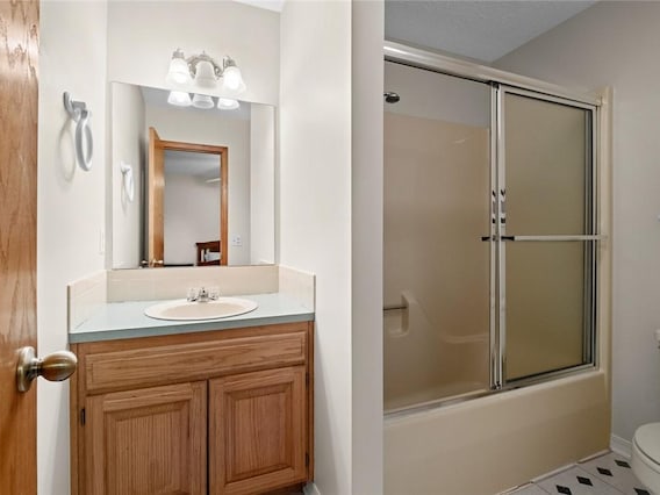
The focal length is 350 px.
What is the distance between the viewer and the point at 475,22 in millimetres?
2275

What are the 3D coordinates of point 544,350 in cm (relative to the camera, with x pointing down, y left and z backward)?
(61, -128, -214)

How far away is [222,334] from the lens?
1.40 meters

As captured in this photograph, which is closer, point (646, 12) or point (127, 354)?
point (127, 354)

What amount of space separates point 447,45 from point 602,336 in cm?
215

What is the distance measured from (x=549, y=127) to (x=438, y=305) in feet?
4.03

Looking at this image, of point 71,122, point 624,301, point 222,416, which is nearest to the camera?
point 71,122

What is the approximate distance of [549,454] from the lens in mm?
1819

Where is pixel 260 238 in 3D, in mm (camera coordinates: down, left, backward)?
(-53, 417, -2066)

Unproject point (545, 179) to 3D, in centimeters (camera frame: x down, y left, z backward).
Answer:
(-41, -128, -214)

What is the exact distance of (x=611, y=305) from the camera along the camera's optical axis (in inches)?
82.1

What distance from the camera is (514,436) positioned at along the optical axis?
1.71 m

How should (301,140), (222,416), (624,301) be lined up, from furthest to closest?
1. (624,301)
2. (301,140)
3. (222,416)

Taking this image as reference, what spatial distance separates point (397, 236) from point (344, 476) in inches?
49.3

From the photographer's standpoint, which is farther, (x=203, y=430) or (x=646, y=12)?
(x=646, y=12)

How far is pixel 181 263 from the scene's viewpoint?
6.25ft

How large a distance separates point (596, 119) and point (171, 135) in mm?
2463

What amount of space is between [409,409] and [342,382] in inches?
17.2

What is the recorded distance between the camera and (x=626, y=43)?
6.54ft

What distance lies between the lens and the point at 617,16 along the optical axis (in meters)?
2.03

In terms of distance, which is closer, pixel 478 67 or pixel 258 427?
pixel 258 427

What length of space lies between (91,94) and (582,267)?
2.78 meters

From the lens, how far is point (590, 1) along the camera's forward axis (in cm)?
211
